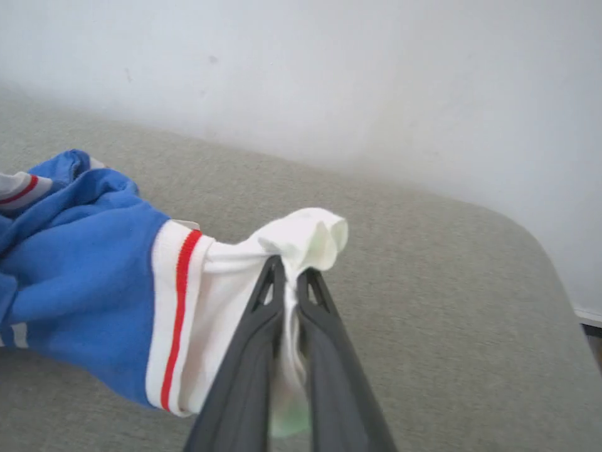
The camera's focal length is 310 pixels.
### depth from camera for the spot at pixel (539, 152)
40 cm.

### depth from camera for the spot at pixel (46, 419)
16 cm.

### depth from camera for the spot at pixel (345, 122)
41 cm.

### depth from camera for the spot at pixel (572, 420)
23 cm.

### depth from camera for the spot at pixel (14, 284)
12 cm.

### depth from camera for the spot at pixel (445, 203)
36 cm.

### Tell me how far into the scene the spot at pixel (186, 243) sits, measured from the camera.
12 cm.

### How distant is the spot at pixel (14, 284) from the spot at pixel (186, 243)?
8 cm.

